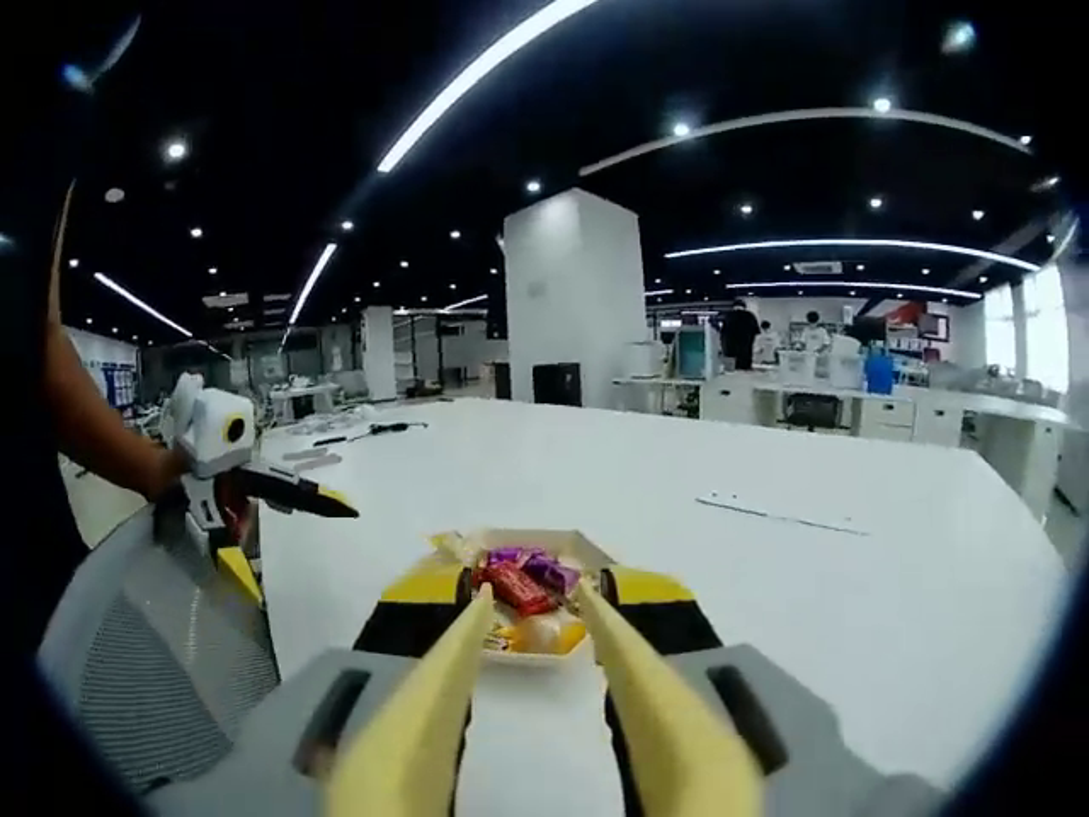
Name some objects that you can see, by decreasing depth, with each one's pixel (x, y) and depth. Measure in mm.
- white drawer cabinet: [720, 402]; 2232 mm
- purple candy packet: [518, 555]; 368 mm
- purple candy packet: [545, 569]; 328 mm
- red candy packet: [514, 588]; 294 mm

